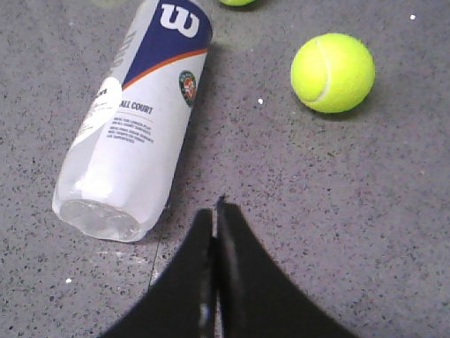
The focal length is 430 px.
- width across the tennis ball at (333, 68): 2.6 in
